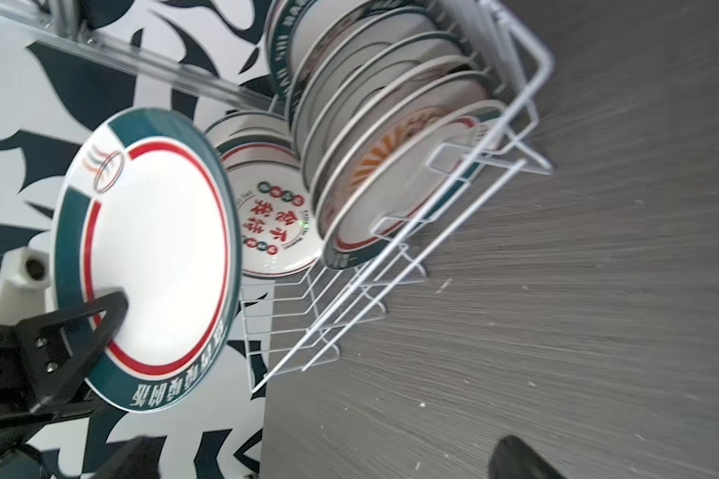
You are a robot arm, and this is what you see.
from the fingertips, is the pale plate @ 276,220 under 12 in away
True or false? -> False
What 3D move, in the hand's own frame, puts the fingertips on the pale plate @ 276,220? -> Left by 3.2 in, then down by 4.3 in, then forward by 15.9 in
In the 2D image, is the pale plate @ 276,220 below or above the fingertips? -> Above
